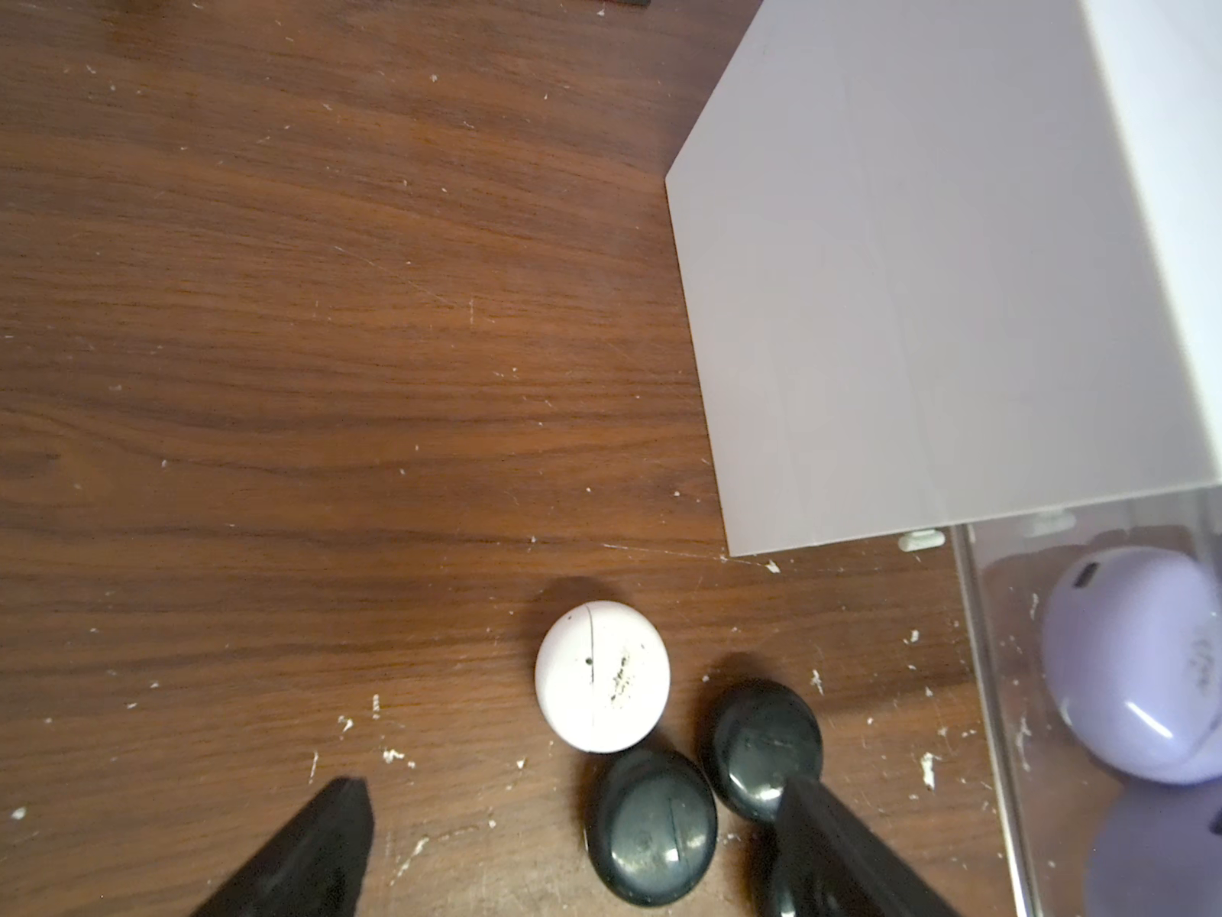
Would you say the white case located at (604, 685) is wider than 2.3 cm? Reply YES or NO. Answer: YES.
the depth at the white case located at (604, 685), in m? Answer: ~0.177 m.
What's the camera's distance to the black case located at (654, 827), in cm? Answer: ~17.3 cm.
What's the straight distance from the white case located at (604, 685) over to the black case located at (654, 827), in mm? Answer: ~46 mm.
